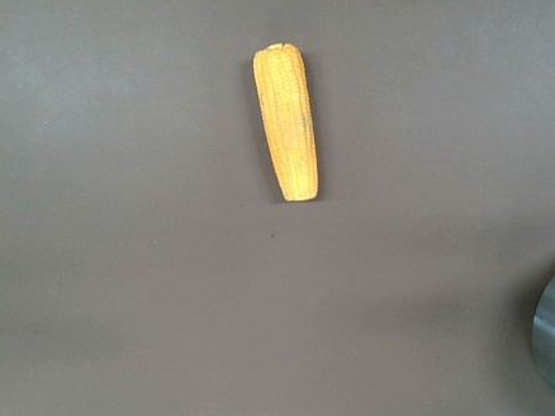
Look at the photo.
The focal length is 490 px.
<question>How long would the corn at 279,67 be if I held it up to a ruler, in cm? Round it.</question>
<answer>15</answer>
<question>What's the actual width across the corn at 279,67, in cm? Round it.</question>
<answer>5</answer>
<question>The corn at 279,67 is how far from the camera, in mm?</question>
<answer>467</answer>
